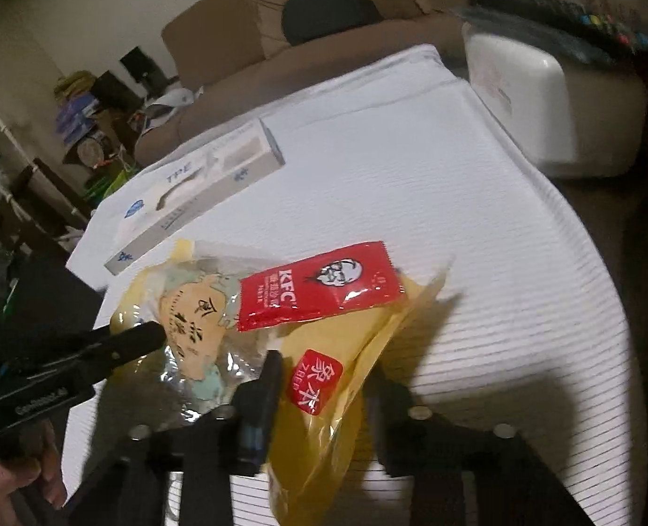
From the viewpoint of this photo, the surface at <507, 272> is 14 centimeters away.
For the surface at <474, 186> versus the surface at <466, 377>, closer to the camera is the surface at <466, 377>.
From where the picture was taken, the surface at <352, 33> is about 81 centimeters away.
